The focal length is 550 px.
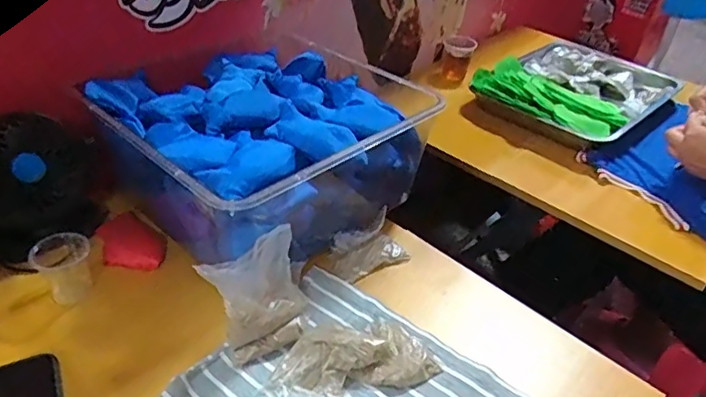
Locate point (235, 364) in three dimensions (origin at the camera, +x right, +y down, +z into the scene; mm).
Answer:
(-102, 144, 476)

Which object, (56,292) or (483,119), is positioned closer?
(56,292)

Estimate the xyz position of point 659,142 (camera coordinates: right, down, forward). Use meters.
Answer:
(0.463, -0.084, 0.832)

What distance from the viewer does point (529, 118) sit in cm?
88.9

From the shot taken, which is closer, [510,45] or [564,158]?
[564,158]

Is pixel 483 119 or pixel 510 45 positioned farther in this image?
pixel 510 45

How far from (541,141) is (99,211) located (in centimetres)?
65.4

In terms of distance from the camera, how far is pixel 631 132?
847 mm

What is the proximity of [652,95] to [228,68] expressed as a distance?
0.795m

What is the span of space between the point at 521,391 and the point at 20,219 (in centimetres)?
50.7

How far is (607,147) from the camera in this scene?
85.8 cm

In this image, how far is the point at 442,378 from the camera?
0.477 m

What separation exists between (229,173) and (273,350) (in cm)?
15.9

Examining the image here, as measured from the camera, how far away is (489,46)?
1312 mm

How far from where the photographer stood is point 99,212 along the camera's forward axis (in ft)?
1.964

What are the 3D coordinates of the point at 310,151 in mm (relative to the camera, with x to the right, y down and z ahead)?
(-41, -45, 533)

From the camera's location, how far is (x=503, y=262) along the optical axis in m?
1.415

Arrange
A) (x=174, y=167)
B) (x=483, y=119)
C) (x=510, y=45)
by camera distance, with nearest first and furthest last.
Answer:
(x=174, y=167) → (x=483, y=119) → (x=510, y=45)

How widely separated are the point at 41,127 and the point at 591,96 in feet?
2.941

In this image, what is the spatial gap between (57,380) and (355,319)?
10.16 inches

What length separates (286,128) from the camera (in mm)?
538

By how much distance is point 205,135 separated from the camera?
0.554 meters

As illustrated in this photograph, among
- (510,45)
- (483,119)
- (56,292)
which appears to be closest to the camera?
(56,292)
